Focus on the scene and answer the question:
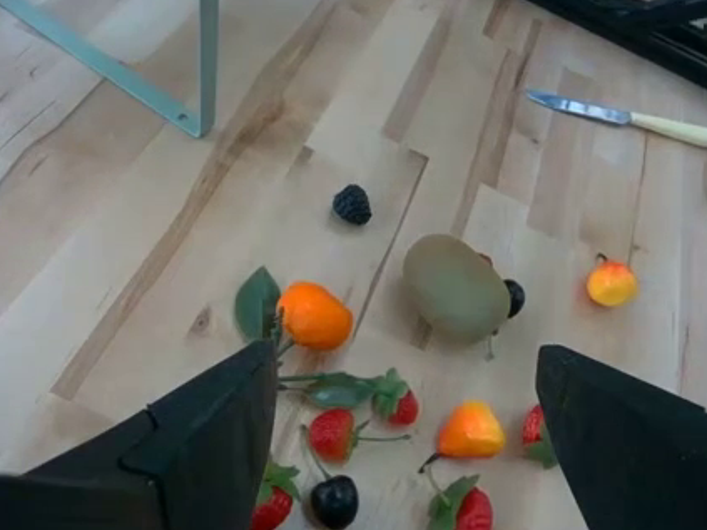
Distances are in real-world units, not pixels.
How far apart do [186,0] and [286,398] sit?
33.1 cm

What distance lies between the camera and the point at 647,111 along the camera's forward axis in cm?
52.3

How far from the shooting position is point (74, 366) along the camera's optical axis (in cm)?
27.8

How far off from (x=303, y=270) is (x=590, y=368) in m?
0.260

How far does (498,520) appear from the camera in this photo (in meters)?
0.292

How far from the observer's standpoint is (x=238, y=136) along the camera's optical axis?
0.380 metres

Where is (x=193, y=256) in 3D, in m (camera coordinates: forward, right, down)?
(0.326, -0.096, -0.005)

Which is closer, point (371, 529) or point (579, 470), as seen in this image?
point (579, 470)

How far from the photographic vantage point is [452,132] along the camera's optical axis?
0.438 m

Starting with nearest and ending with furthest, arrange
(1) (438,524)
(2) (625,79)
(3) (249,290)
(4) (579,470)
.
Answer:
1. (4) (579,470)
2. (1) (438,524)
3. (3) (249,290)
4. (2) (625,79)

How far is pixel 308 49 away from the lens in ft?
1.450

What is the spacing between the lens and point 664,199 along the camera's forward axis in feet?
1.520

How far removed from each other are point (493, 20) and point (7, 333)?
1.605ft

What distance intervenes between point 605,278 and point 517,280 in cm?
6.0

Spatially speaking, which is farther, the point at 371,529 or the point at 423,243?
the point at 423,243

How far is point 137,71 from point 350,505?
0.322 m

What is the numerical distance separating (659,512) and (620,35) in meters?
0.615

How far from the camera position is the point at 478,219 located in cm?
39.8

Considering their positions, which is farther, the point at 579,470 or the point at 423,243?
the point at 423,243

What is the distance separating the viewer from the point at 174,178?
0.350m

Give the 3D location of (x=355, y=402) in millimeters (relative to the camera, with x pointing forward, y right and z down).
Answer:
(299, 1, 76)

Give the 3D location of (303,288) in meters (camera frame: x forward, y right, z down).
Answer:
(0.294, -0.027, 0.013)

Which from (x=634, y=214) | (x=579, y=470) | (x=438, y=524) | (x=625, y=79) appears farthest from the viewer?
(x=625, y=79)
